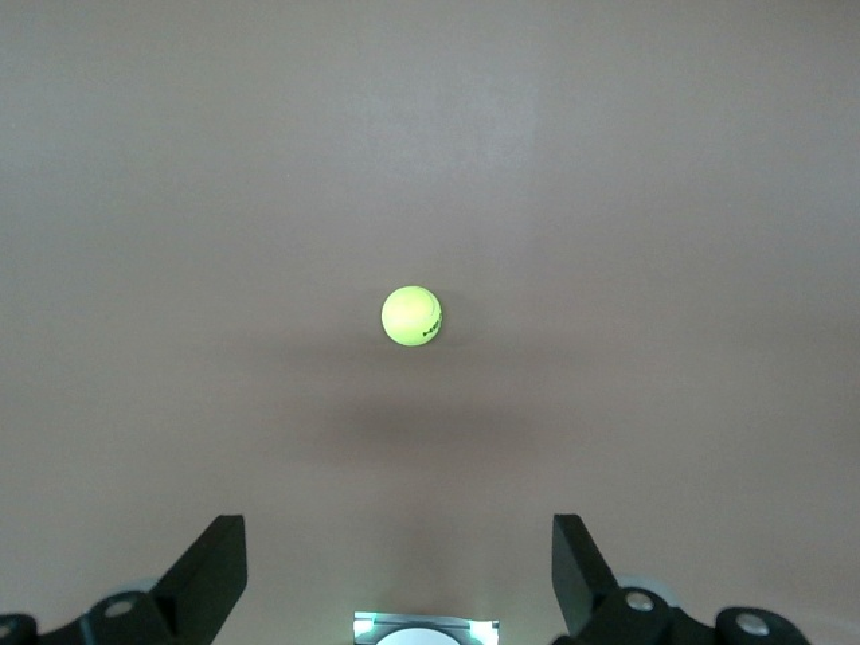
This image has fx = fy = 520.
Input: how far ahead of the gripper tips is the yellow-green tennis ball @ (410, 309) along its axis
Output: 39 centimeters
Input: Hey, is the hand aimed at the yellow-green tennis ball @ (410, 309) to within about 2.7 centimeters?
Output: No
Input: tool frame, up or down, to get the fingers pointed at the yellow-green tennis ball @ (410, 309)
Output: Up
